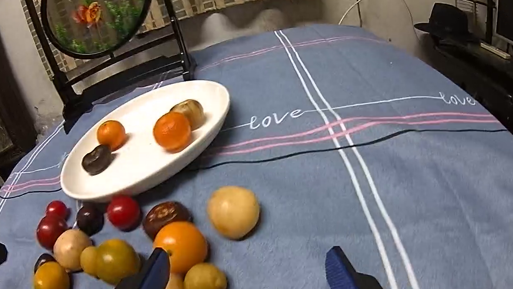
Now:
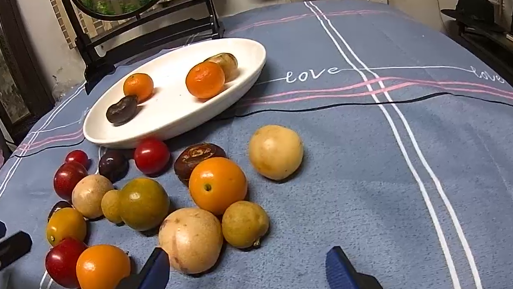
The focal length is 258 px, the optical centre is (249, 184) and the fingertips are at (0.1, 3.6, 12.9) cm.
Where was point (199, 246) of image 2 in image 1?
out of view
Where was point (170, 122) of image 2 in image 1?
[138, 180]
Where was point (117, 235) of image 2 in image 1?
[97, 288]
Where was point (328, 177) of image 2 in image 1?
[284, 233]
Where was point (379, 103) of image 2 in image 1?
[340, 148]
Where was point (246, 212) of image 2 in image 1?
[204, 275]
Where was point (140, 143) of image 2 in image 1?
[113, 200]
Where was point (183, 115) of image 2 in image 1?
[150, 172]
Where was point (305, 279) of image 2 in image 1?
out of view
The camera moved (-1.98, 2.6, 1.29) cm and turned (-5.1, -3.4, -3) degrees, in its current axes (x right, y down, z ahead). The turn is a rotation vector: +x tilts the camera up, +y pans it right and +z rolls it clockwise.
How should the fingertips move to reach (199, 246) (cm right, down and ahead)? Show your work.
Match in image 1: out of view, so can't triangulate
Estimated depth ≈ 13.6 cm
Right of the camera = (x - centre x) * depth / focal length = (199 - 249) * 13.6 / 258 = -2.6 cm
Down from the camera = (y - centre y) * depth / focal length = (246 - 184) * 13.6 / 258 = 3.3 cm
Offset = (right, down, depth) - fingertips = (-2.6, 3.3, 13.6) - (0.1, 3.6, 12.9) = (-2.7, -0.3, 0.7) cm
Between the fingers? maybe
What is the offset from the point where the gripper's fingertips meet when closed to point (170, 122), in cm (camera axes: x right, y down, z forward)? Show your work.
Match in image 1: (138, 180)
Lens distortion: too large to triangulate
Estimated depth ≈ 21.1 cm
Right of the camera ≈ -6.8 cm
Down from the camera ≈ -5.4 cm
Offset = (right, down, depth) - fingertips = (-6.8, -5.4, 21.1) - (0.1, 3.6, 12.9) = (-6.9, -9.0, 8.2) cm
Between the fingers? no
